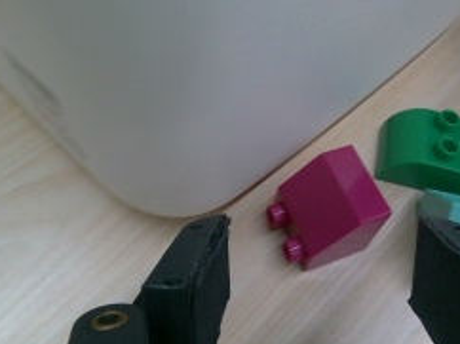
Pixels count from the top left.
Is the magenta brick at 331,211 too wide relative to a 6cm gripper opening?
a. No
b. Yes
a.

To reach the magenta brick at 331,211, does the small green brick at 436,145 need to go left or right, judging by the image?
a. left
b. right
a.

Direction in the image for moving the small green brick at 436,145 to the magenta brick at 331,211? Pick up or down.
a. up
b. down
b.

